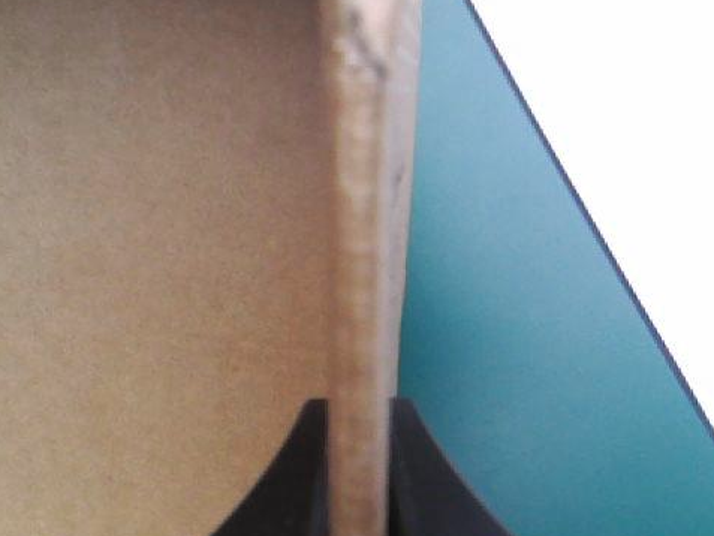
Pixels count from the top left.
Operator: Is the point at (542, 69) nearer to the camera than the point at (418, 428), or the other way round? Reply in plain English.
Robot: The point at (418, 428) is the nearer one.
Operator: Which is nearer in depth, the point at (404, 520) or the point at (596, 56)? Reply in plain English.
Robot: I'd say the point at (404, 520).
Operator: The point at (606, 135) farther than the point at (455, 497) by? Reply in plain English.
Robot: My estimate is 15.8 cm.
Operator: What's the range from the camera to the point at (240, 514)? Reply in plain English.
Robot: That's 8.4 cm.
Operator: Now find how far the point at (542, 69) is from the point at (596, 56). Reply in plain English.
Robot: It's about 1.8 cm.
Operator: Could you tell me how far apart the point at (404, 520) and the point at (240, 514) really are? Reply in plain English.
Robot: approx 1.9 cm
